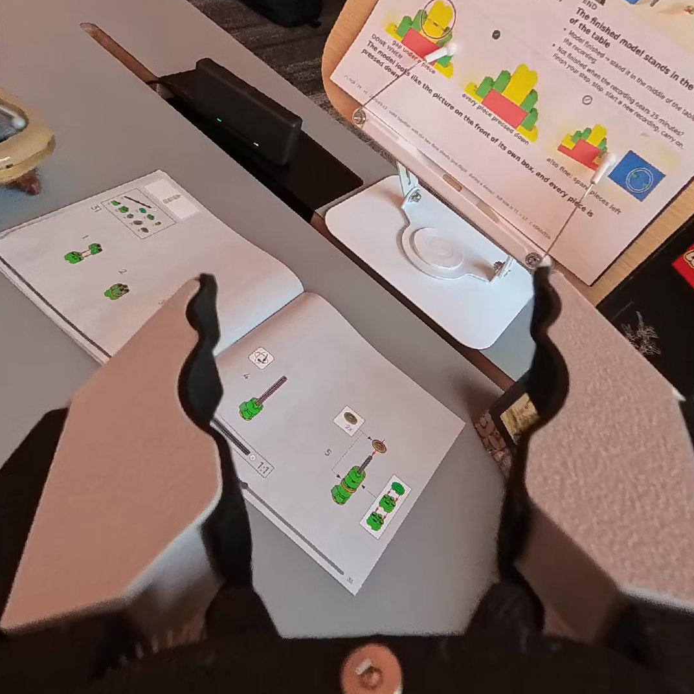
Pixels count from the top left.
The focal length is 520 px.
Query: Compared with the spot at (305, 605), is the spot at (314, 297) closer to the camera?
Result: No.
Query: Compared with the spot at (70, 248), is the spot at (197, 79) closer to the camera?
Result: No.
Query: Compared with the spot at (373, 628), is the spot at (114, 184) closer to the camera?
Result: No.
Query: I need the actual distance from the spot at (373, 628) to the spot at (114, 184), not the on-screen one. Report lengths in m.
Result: 0.437 meters.
